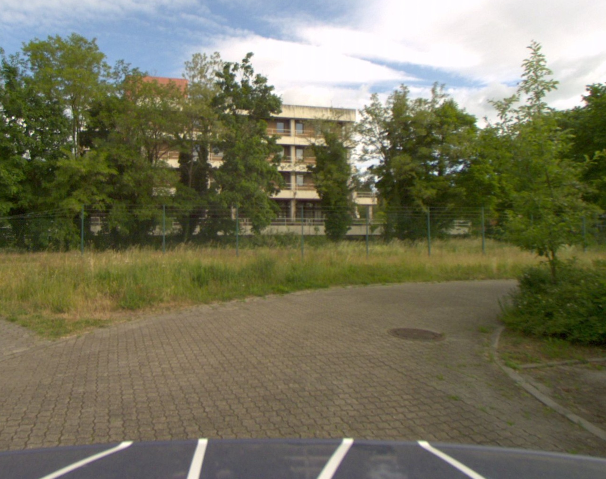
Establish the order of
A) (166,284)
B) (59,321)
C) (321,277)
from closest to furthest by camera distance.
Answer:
1. (59,321)
2. (166,284)
3. (321,277)

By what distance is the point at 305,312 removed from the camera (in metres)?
9.12

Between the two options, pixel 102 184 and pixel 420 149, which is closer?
pixel 102 184

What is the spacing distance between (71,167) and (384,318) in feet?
64.5

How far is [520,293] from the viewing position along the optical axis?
7.62 metres

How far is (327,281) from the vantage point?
41.6 ft

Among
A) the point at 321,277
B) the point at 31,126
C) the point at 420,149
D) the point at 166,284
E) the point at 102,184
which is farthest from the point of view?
the point at 420,149

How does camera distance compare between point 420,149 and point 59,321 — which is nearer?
point 59,321

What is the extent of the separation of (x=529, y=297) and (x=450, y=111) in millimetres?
30527

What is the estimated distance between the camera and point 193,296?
360 inches

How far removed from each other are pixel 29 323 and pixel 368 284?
914cm

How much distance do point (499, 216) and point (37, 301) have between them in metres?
8.40

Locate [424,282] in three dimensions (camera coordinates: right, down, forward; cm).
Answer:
(340, 130, 1423)

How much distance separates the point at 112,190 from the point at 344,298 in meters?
17.6

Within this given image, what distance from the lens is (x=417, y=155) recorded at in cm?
3541

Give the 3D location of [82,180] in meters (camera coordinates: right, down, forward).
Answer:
(-13.25, -3.55, 23.34)

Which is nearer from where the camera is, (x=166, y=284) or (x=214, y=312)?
(x=214, y=312)

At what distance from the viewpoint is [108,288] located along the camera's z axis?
29.1 ft

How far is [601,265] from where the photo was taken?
1857cm

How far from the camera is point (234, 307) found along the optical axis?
29.7 feet

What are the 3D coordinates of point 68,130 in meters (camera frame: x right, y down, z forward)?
(-14.56, -6.76, 23.87)

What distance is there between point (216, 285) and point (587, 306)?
6.88 meters

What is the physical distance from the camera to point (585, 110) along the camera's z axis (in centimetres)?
977
